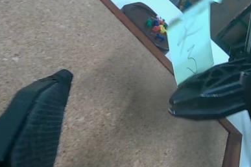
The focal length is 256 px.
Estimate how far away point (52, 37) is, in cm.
21.4
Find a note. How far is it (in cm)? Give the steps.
Location: (191, 40)
Opposite edges: (167, 33), (210, 39)
Apparent span = √((210 - 167)² + (39 - 33)²) = 43 px
Actual span ≈ 3.1 cm
Depth = focal length · actual span / apparent span = 256 · 3.1 / 43 = 18.5 cm
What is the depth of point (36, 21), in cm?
21.4
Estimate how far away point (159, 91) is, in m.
0.263
